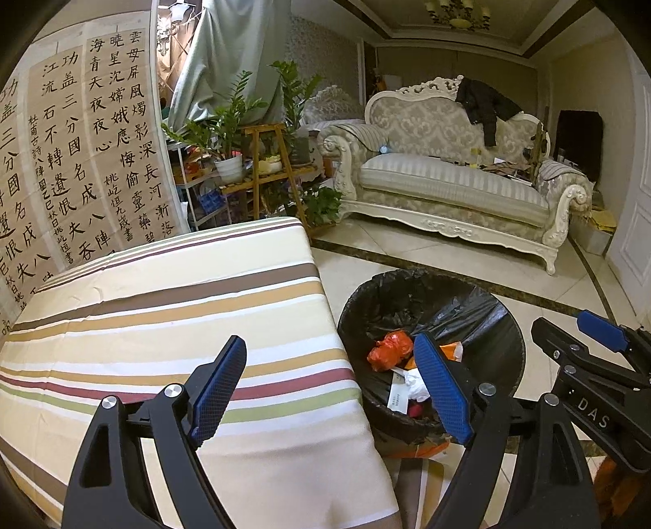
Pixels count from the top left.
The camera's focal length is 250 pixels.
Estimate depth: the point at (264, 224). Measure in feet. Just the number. 1.4
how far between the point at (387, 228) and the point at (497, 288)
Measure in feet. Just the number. 2.8
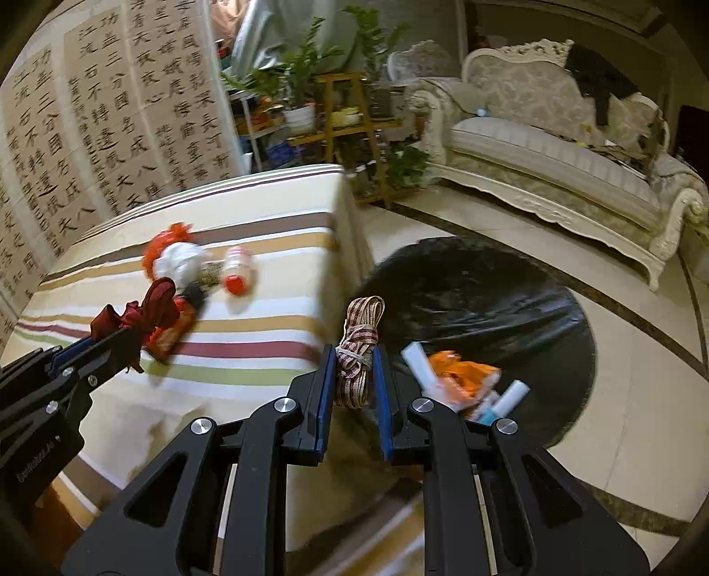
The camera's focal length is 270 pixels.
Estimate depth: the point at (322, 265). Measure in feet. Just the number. 0.7
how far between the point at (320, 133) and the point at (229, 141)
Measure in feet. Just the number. 1.4
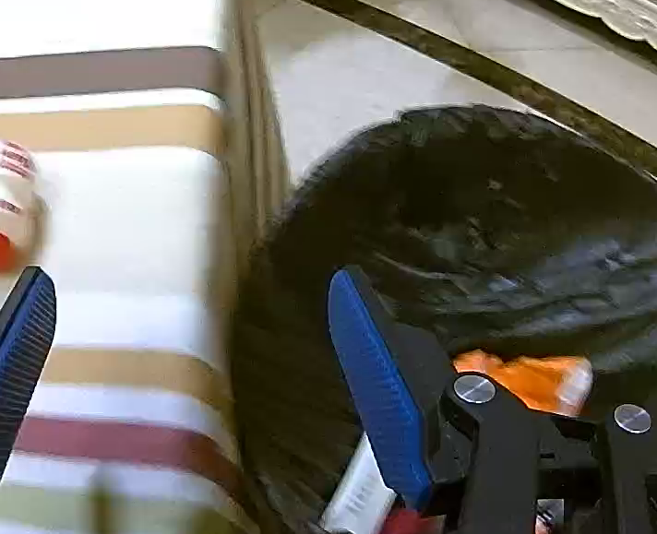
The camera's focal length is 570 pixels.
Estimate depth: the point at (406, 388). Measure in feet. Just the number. 0.3
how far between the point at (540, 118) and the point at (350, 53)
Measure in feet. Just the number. 3.2
